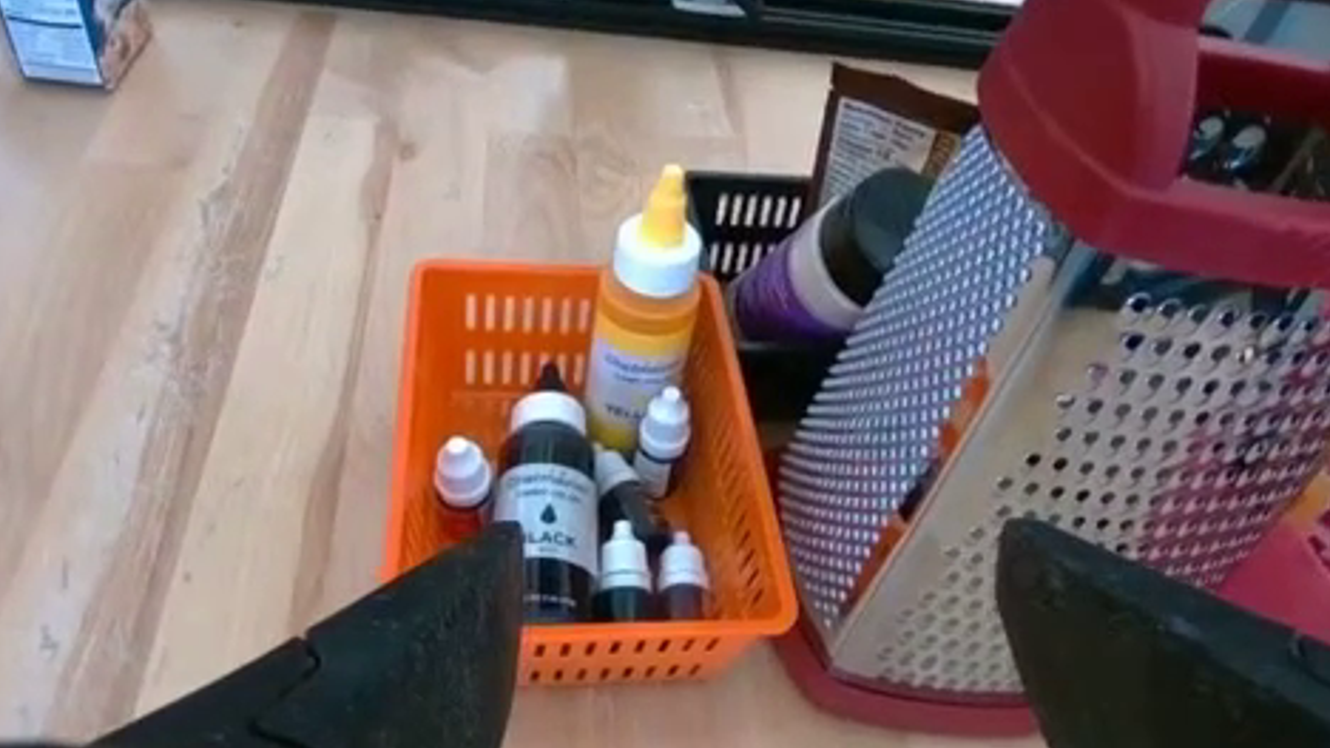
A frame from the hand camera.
From the camera's point of view, is the black basket or the yellow squeeze bottle farther away? Answer in JSON.
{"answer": "black basket"}
For a 2 in opening, is the yellow squeeze bottle narrow enough? Answer in JSON.
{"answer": true}
